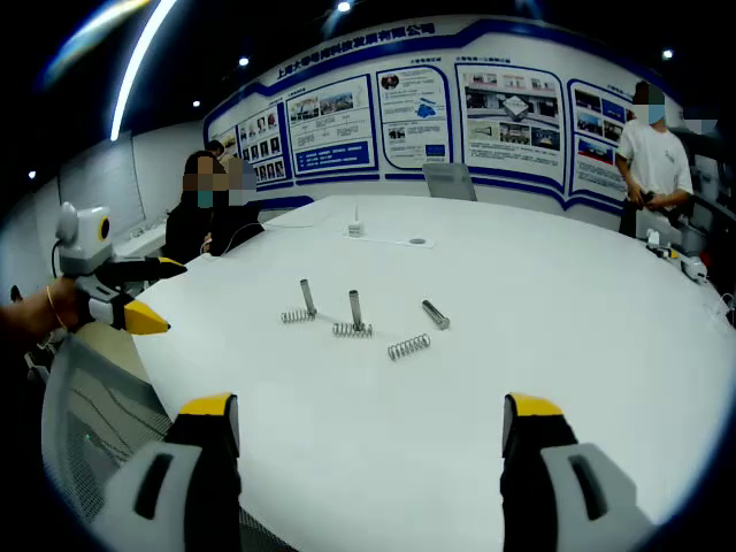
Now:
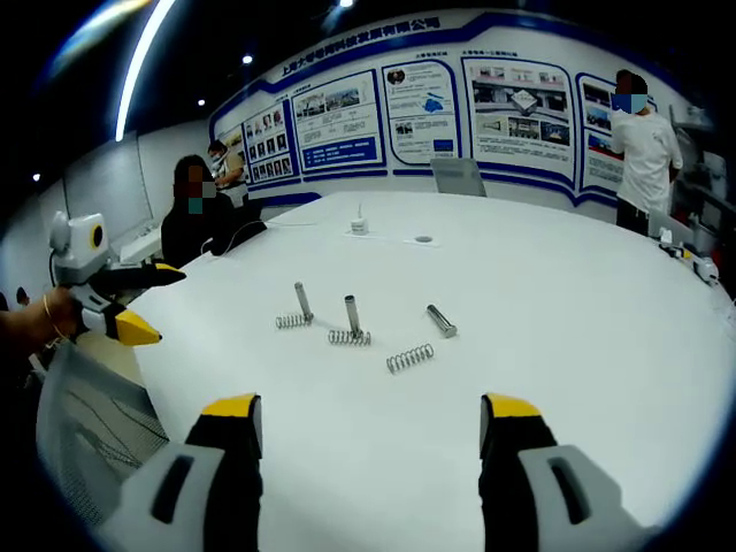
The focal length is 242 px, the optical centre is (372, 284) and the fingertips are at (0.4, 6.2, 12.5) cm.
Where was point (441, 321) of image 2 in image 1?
[435, 314]
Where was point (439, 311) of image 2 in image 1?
[433, 306]
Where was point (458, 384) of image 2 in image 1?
[455, 374]
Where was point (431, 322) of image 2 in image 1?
[426, 315]
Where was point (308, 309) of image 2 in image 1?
[312, 305]
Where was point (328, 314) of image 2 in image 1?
[330, 309]
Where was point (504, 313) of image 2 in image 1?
[494, 308]
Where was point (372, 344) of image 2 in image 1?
[373, 335]
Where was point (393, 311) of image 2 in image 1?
[392, 305]
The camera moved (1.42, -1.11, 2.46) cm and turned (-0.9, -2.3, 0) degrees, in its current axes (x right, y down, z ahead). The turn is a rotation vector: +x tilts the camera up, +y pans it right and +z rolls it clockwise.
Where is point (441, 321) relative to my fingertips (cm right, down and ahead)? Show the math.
Match in image 1: (435, 314)
Lens distortion: small
Corrected for the turn = (435, 314) rotated by (0.9, 2.3, 0) degrees = (445, 310)
Parallax in y = 310 - 321 = -11 px
Pixels from centre = 310 - 284 = 26 px
Depth = (focal length * move down - pixels from centre * move ahead) / parallax = (242 * (-1.11) - 26 * 2.46) / (-11) = (-268.62 - 63.96) / (-11) = -332.58 / (-11) = 30.2 cm
Right of the camera: about 8.9 cm
Down from the camera: about 4.8 cm
Offset = (right, down, depth) - fingertips = (8.9, 4.8, 30.2) - (0.4, 6.2, 12.5) = (8.5, -1.4, 17.7) cm
Between the fingers? no
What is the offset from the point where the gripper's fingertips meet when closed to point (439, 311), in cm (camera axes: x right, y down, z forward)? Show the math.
Match in image 1: (433, 306)
Lens distortion: small
Corrected for the turn = (433, 306) rotated by (0.9, 2.3, 0) degrees = (443, 302)
Parallax in y = 302 - 311 = -9 px, too small to triangulate
Estimated depth: about 32.7 cm
Right of the camera: about 9.4 cm
Down from the camera: about 3.8 cm
Offset = (right, down, depth) - fingertips = (9.4, 3.8, 32.7) - (0.4, 6.2, 12.5) = (9.0, -2.4, 20.2) cm
Between the fingers? no
